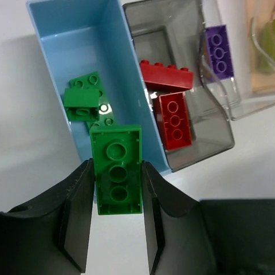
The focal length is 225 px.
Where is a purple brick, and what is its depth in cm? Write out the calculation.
Pixel: (219, 51)
Opposite edges: (214, 26), (223, 78)
Size in the image = √((223 − 214)² + (78 − 26)²) = 53 px
Actual size ≈ 6.2 cm
Depth = focal length × actual size / size in the image = 225 × 6.2 / 53 = 26.3 cm
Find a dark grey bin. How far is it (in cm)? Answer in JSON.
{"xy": [172, 17], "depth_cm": 25.3}
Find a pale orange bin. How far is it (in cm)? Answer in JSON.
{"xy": [263, 79], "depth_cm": 31.7}
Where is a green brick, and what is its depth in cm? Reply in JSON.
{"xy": [116, 170], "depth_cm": 15.0}
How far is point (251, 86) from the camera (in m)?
0.313
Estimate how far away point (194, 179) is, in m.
0.295
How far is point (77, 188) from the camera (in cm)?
9.6
